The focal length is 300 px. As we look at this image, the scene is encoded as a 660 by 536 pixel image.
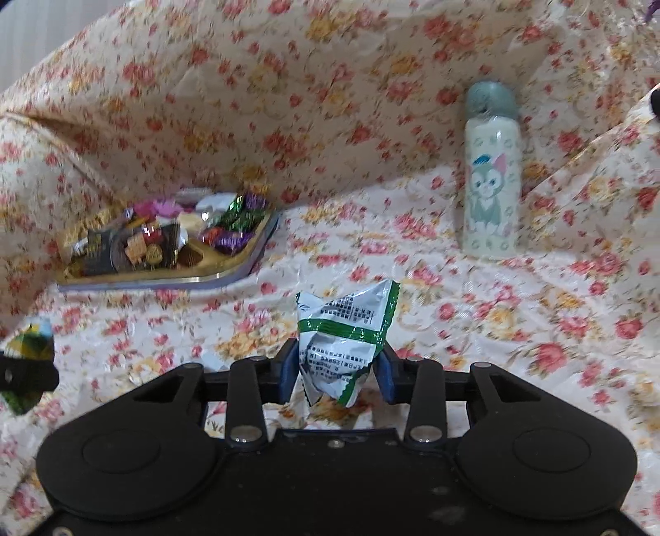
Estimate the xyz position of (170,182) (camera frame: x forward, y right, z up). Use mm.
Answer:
(418, -264, 138)

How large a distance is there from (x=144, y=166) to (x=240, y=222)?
0.25 m

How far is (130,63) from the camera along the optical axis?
267 mm

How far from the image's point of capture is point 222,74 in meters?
0.29

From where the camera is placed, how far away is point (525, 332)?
0.661ft

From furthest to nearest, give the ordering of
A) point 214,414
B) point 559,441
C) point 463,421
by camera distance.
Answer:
1. point 214,414
2. point 463,421
3. point 559,441

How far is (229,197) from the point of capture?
0.33 m

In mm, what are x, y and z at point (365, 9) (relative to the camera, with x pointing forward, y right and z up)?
(232, 28, 269)

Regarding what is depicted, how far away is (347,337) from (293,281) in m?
0.16

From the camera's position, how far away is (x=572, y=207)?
0.25m

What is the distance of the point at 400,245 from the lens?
0.34 m

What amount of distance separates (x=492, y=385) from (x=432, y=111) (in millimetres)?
340

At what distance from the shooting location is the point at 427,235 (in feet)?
1.23

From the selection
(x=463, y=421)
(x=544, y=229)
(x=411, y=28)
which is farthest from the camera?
(x=544, y=229)

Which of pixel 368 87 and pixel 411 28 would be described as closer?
pixel 411 28

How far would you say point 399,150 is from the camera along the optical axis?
1.214ft

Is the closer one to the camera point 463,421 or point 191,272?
point 463,421

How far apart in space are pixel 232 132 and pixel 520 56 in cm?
36.1

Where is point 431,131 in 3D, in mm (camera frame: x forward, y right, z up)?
(346, 116, 174)

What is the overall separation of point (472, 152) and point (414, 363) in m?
0.27

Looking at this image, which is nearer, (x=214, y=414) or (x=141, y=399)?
(x=141, y=399)

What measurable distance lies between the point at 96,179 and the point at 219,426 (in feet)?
1.52

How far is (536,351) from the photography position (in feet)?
0.60
